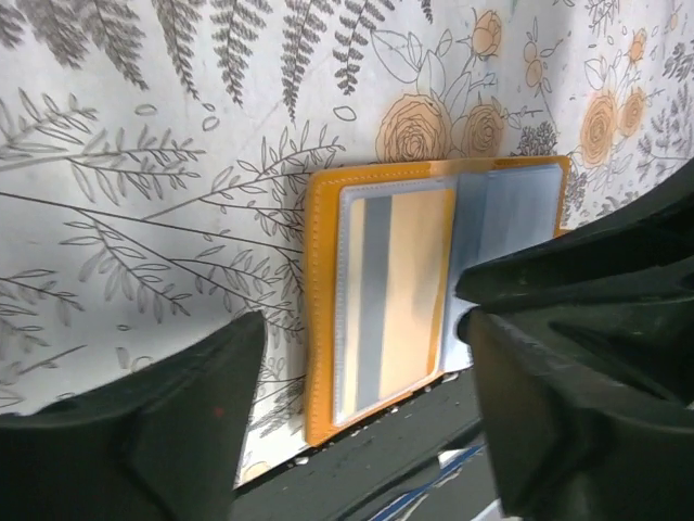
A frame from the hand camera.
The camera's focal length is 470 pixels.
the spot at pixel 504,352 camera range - 114 mm
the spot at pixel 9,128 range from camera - 107 mm
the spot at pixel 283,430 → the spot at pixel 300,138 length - 108 mm
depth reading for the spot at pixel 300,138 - 150 mm
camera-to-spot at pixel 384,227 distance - 167 mm
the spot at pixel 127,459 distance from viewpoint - 71 mm
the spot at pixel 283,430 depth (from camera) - 179 mm
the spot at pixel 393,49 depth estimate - 161 mm
